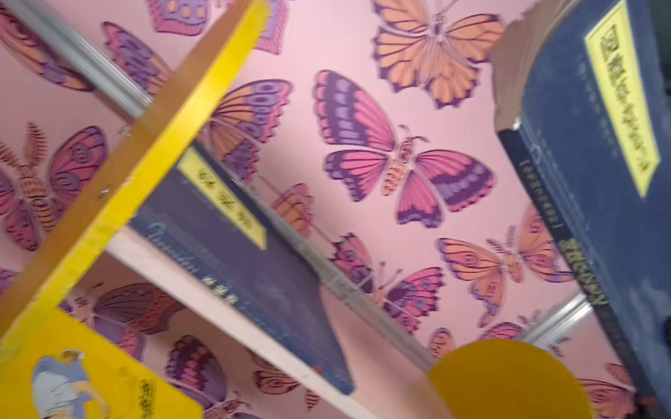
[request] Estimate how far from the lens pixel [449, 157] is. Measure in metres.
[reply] Pixel [449, 157] sits about 0.727 metres away.
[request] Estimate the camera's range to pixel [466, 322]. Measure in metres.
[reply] 0.883 metres from the camera.
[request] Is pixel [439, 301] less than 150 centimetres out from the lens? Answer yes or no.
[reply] Yes.
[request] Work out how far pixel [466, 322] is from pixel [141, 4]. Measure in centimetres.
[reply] It's about 78.3 centimetres.
